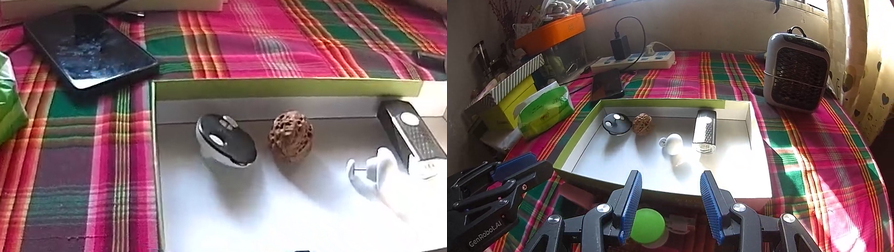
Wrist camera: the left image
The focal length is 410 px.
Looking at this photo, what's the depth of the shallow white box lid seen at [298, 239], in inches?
8.1 in
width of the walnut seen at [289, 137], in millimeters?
26 mm
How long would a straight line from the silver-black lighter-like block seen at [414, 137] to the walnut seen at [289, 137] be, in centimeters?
8.3 cm
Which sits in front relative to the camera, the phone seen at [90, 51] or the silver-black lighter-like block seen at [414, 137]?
the silver-black lighter-like block
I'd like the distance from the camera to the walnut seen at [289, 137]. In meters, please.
0.230 m
